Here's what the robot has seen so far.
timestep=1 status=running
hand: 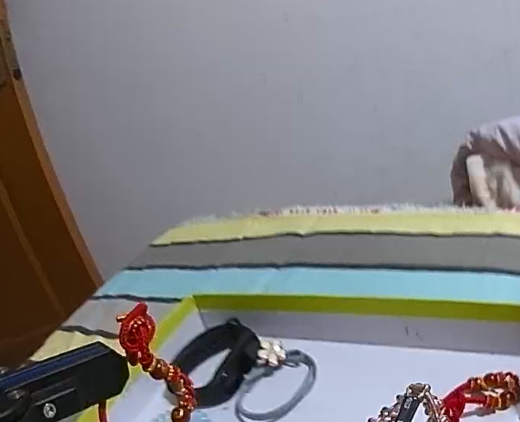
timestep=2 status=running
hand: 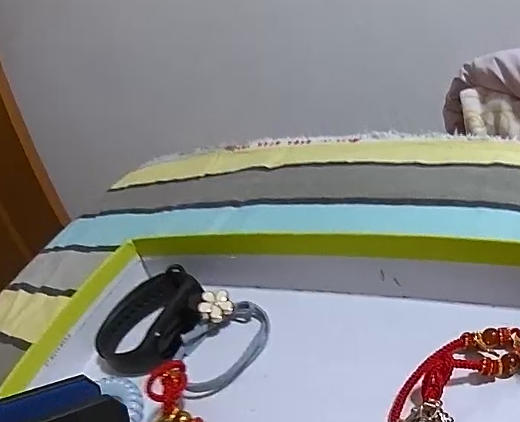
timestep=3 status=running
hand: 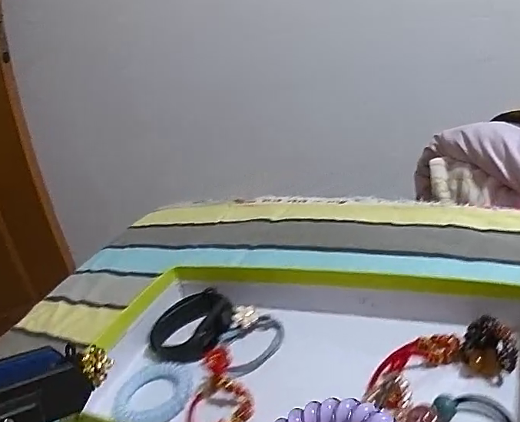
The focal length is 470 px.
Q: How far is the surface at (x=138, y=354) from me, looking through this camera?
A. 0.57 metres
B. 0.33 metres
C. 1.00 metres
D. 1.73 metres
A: B
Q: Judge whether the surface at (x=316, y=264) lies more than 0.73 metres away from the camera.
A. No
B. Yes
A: A
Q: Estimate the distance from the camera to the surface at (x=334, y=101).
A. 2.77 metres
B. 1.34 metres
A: B
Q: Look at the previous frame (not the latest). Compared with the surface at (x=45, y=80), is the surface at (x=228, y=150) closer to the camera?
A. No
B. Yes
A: B
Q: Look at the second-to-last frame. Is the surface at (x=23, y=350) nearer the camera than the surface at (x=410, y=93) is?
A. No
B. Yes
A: B
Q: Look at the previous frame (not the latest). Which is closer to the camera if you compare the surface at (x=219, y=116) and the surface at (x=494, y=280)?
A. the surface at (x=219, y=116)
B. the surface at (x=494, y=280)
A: B
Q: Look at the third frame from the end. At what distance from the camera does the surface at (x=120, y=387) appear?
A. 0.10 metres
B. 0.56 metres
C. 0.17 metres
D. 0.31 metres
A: C
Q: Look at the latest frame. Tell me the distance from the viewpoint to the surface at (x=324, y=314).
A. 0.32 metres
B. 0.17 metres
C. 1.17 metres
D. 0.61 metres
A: A
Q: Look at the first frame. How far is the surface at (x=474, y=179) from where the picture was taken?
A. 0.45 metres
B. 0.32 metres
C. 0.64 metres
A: C
